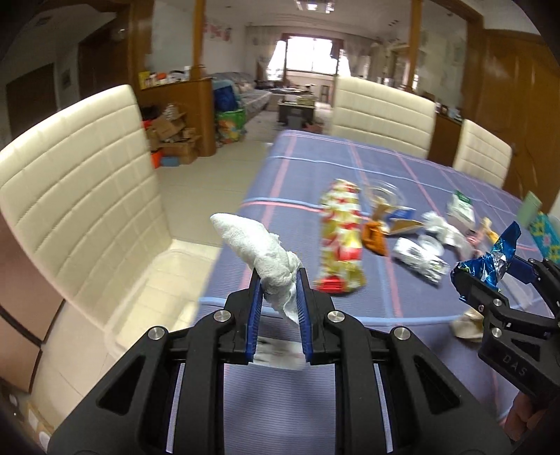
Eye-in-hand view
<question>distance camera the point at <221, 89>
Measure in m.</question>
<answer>2.184 metres</answer>
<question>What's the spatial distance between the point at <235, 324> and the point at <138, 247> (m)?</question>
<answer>0.529 metres</answer>
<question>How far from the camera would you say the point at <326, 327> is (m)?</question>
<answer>0.073 metres</answer>
